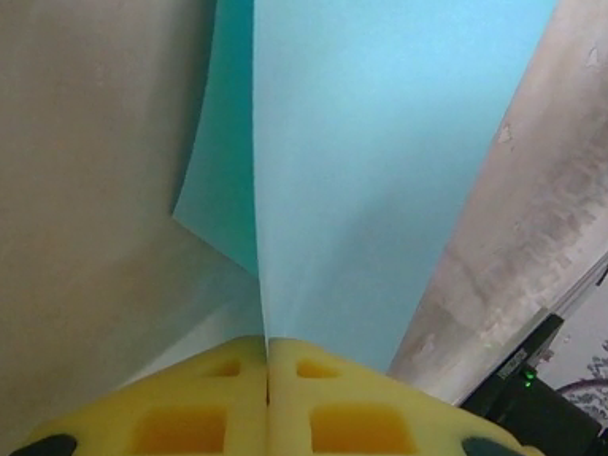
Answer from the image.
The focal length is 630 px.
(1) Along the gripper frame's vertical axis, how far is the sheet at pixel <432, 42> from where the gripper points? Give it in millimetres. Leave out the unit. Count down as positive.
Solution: -40
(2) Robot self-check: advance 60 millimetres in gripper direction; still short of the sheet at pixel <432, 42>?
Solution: no
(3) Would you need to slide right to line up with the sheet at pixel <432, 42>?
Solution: yes
